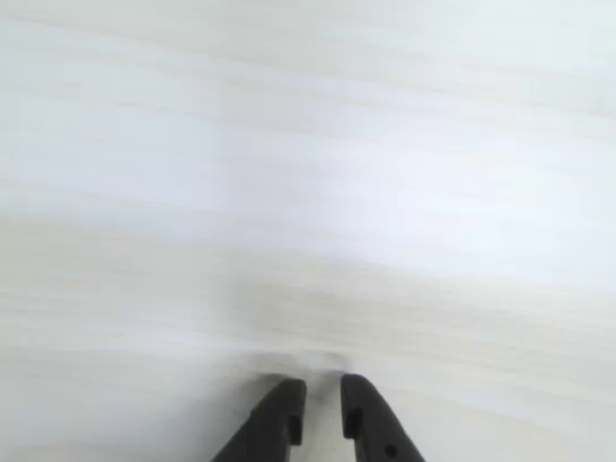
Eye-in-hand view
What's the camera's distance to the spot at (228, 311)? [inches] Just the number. 4.3
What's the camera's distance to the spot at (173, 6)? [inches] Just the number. 4.6
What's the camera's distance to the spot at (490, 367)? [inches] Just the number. 4.6
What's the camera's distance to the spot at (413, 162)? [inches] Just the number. 4.7
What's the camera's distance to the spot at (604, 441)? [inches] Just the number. 4.7
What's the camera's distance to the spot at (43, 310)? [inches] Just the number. 4.1
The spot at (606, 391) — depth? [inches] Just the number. 4.8
